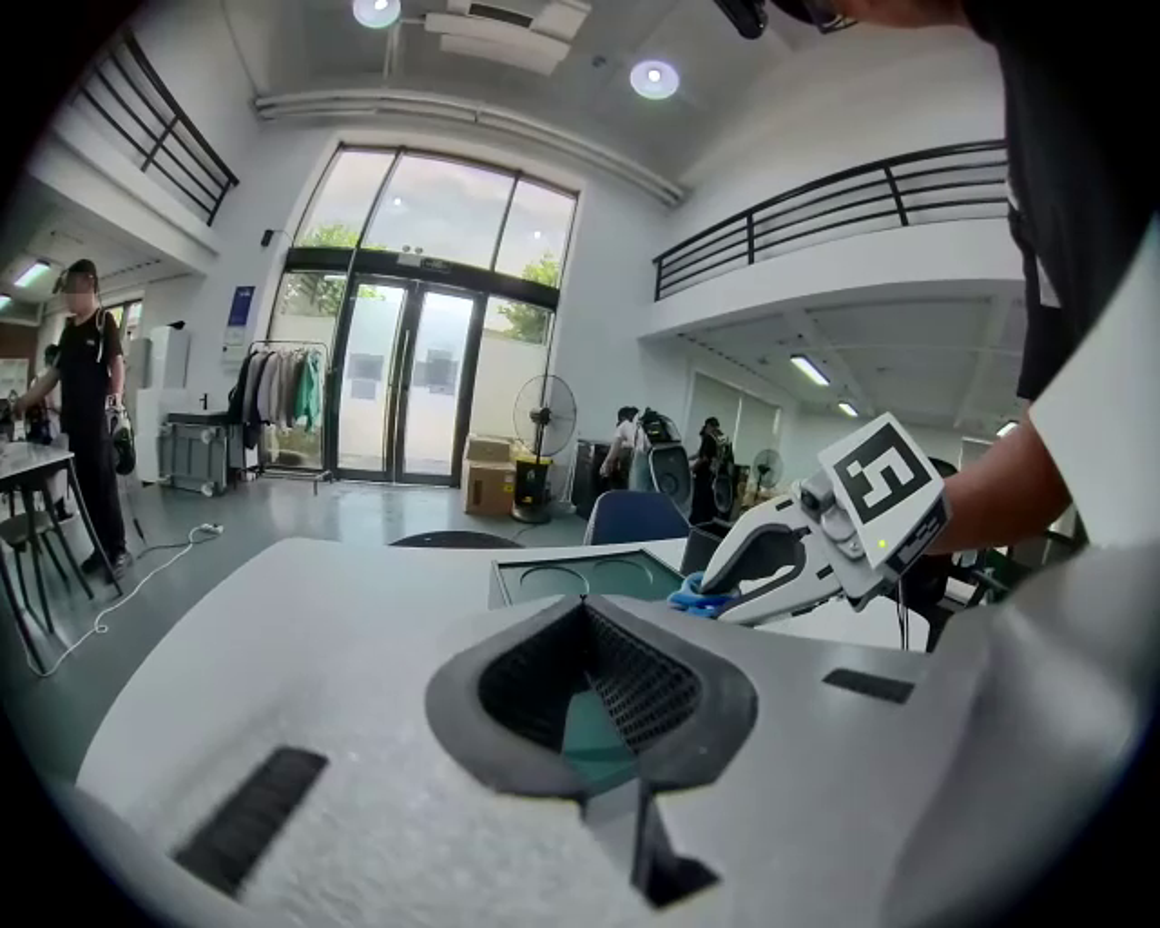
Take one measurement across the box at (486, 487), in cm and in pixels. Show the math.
Real size ≈ 49.5 cm
Edge pixels: (462, 487), (511, 489)
Size in pixels = √((511 - 462)² + (489 - 487)²) = 49 px
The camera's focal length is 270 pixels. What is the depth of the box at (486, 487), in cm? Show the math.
Distance from the camera = focal length · real size / size in pixels = 270 · 49.5 / 49 = 272.8 cm
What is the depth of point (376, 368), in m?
2.755
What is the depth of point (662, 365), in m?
4.141
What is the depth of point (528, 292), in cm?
330.3
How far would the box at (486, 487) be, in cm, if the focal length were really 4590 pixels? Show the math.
Distance from the camera = focal length · real size / size in pixels = 4590 · 49.5 / 49 = 4636.8 cm
